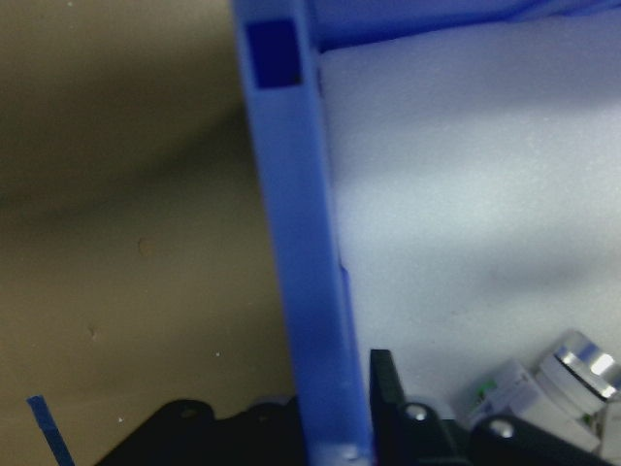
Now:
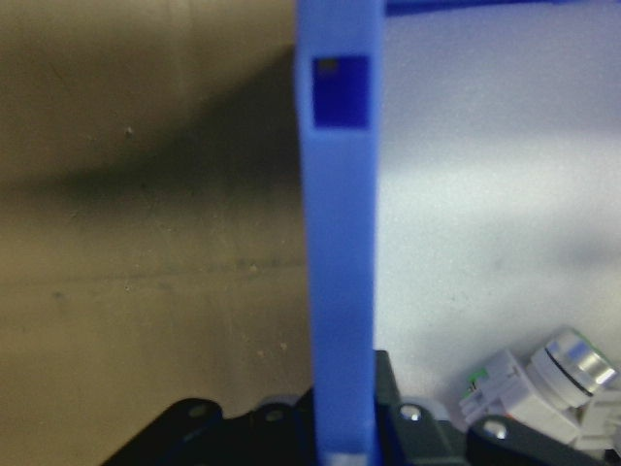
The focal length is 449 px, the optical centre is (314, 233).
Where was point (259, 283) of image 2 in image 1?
out of view
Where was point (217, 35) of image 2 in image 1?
out of view
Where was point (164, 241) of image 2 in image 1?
out of view
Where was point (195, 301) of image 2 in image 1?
out of view
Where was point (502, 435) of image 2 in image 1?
on the gripper
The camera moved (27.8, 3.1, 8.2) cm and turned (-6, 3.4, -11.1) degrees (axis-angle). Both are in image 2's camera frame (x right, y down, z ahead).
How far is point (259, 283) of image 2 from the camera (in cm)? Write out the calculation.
Match in image 1: out of view, so can't triangulate
Depth by eye ≈ 24.0 cm
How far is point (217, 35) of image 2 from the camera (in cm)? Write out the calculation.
Match in image 1: out of view, so can't triangulate
Depth by eye ≈ 20.2 cm
